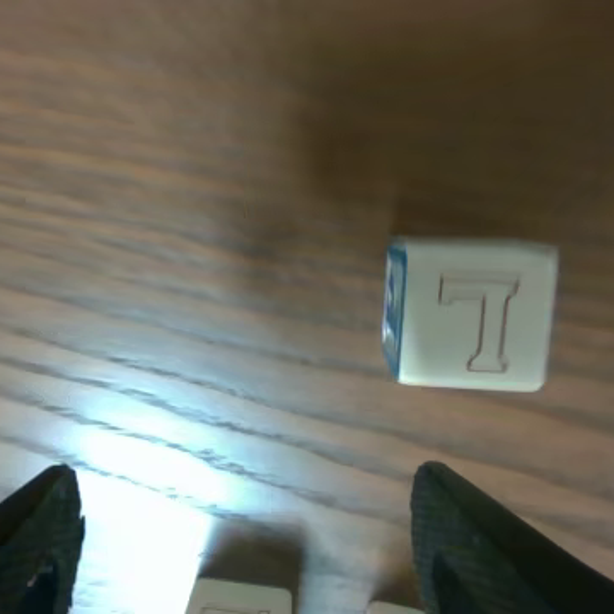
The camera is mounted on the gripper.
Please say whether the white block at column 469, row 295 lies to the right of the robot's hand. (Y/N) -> Y
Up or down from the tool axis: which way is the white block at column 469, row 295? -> up
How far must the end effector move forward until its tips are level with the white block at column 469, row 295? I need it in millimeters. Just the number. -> 35
